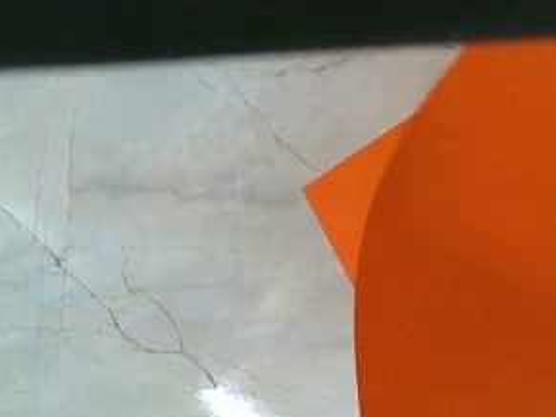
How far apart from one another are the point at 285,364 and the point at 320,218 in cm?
3.1

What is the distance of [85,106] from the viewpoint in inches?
7.32

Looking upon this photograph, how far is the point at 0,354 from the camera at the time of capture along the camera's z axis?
191mm

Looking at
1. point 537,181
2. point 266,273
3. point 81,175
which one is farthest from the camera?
point 81,175

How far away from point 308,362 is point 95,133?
0.076 m

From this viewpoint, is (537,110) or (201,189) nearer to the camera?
(537,110)

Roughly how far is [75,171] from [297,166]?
0.058 metres

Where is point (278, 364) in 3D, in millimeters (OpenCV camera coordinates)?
(0, 32, 157)

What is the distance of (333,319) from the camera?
0.498 feet

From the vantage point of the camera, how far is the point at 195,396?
0.541ft

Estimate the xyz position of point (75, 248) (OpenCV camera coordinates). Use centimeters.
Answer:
(-4.7, 1.0, 18.3)

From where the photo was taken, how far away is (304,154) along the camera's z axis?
0.519 ft

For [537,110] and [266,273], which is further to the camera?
[266,273]

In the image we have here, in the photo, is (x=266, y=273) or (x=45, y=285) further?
(x=45, y=285)

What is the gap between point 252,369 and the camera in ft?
0.522

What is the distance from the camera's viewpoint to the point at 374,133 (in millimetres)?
151

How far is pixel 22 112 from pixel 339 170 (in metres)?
0.087

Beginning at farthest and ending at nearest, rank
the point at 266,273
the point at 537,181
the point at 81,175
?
the point at 81,175, the point at 266,273, the point at 537,181

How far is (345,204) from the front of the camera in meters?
0.153

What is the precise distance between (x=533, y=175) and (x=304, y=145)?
48mm

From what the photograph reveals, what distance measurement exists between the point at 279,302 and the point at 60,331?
5.8 cm

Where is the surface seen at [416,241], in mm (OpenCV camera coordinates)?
(27, 6, 145)

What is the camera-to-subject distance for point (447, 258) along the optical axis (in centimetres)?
14.2
